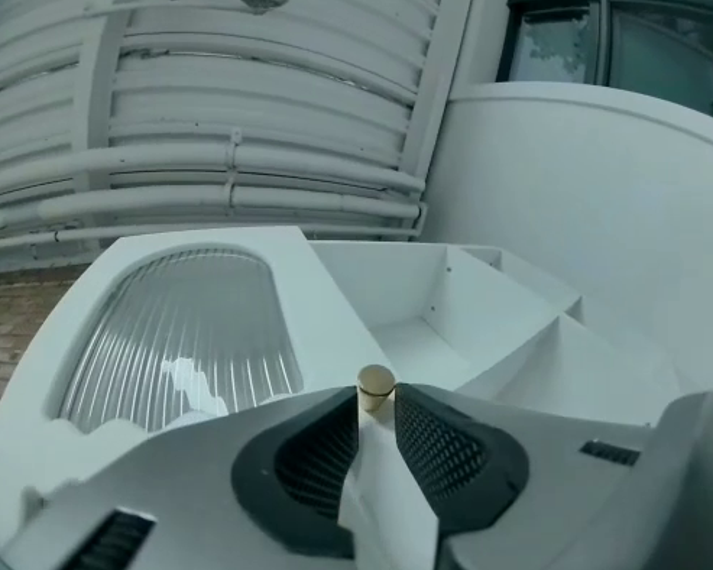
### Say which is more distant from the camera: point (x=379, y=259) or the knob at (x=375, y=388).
point (x=379, y=259)

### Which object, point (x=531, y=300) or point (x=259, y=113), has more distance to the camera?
point (x=259, y=113)

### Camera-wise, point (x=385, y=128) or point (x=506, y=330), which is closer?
point (x=506, y=330)

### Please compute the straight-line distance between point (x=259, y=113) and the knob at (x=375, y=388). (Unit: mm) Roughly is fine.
1397 mm

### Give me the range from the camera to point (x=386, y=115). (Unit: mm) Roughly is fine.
1219 mm

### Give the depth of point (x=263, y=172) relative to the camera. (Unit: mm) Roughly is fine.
1129 mm

